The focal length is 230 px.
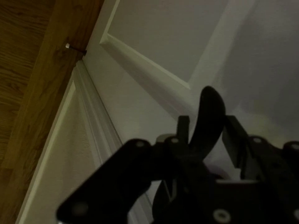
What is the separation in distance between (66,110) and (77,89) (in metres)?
0.17

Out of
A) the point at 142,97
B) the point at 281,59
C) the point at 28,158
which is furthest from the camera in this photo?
the point at 28,158

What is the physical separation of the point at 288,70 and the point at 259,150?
0.11 m

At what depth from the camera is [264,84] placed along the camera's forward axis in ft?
0.65

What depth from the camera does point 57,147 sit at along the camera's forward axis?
88.6cm

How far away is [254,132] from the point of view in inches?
7.61

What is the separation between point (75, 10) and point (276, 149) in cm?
97.4

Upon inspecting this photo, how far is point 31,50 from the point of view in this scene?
930mm

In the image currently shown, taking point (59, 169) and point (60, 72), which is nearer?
point (59, 169)

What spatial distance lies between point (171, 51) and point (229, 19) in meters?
0.11

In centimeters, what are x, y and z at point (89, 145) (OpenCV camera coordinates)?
(-14.5, 8.1, 56.4)

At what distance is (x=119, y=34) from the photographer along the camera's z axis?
2.096 ft

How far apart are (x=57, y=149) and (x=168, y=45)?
67.0 centimetres

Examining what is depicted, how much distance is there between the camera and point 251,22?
23.1 centimetres

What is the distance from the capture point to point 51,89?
101.5 cm

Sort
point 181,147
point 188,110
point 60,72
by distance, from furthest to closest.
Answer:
point 60,72
point 188,110
point 181,147

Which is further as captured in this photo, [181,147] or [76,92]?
[76,92]

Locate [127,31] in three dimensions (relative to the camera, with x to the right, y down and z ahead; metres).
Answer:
(-0.053, -0.199, 0.572)

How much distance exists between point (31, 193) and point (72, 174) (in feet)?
1.99

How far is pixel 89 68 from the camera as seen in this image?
837 mm

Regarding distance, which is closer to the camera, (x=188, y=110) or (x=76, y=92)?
(x=188, y=110)

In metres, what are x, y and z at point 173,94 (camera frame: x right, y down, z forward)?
(0.034, -0.025, 0.319)

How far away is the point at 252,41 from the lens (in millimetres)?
222
